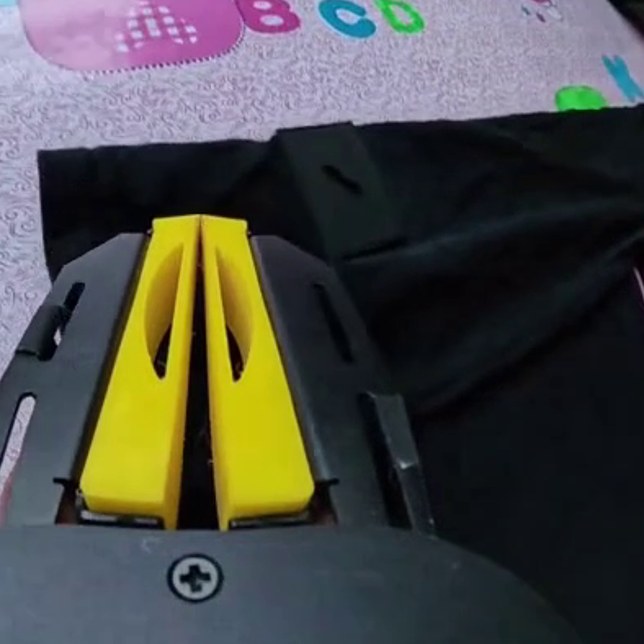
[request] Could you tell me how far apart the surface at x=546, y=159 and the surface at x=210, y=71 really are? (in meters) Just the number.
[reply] 0.268
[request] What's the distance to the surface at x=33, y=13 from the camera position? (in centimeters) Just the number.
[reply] 19.6
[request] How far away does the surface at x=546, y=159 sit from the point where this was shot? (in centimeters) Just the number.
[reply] 33.6
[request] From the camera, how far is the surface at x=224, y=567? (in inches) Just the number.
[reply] 2.1
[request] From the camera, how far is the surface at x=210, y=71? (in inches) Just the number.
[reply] 9.5
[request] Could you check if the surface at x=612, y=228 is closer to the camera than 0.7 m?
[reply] yep
